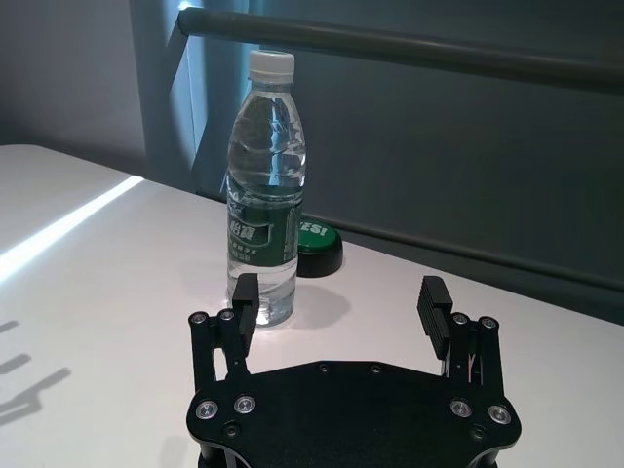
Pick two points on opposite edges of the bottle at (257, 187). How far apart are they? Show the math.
Actual size ≈ 5.7 cm
Opposite edges: (226, 185), (302, 191)
Apparent size = sqrt((302 - 226)^2 + (191 - 185)^2) = 76 px
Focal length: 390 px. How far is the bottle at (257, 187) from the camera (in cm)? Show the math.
Depth = focal length * actual size / apparent size = 390 * 5.7 / 76 = 29.2 cm
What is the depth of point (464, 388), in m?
0.106
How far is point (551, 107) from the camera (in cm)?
80.9
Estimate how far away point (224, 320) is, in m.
0.140
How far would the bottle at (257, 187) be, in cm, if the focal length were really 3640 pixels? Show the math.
Depth = focal length * actual size / apparent size = 3640 * 5.7 / 76 = 273.0 cm
